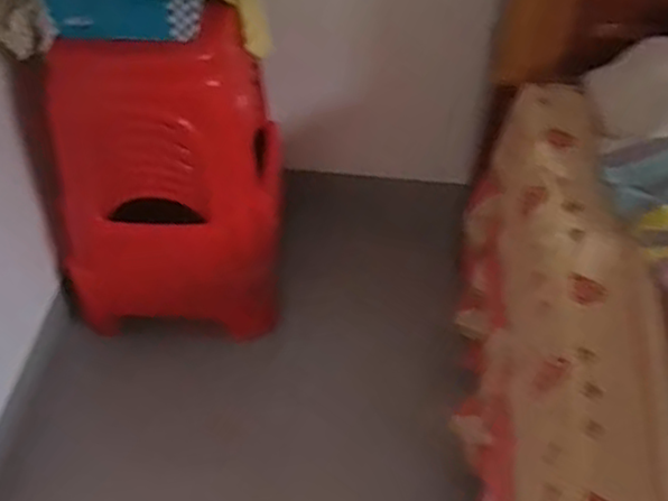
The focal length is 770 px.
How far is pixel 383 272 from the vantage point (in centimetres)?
175.1

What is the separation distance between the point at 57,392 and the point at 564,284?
3.180 ft

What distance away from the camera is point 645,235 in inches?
40.25

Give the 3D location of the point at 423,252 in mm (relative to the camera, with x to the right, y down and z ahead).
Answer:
(197, 5, 1741)

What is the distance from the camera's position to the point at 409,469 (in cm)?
162.2

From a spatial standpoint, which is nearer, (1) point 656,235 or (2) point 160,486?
(1) point 656,235

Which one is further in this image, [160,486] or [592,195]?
[160,486]

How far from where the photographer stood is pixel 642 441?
33.55 inches

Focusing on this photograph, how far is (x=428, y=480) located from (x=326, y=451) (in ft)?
0.714

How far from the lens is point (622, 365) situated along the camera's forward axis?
0.920 metres

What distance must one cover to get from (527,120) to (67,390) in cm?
98.1

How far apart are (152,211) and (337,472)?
688mm

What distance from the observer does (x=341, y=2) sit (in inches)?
63.36

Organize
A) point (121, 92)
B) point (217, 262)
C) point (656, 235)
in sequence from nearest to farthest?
1. point (656, 235)
2. point (121, 92)
3. point (217, 262)

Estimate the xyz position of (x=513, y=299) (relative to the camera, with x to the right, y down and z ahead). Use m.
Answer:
(0.245, 0.068, 1.077)

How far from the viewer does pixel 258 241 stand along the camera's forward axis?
5.004 ft

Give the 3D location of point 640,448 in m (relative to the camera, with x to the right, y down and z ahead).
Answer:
(0.325, 0.211, 0.848)

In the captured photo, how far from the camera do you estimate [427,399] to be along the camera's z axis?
164.9 centimetres

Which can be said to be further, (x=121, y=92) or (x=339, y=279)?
(x=339, y=279)

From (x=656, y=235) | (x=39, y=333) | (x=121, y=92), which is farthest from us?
(x=39, y=333)

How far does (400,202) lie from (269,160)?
437 mm

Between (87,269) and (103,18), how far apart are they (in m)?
0.487

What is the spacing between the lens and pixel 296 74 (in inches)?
64.28
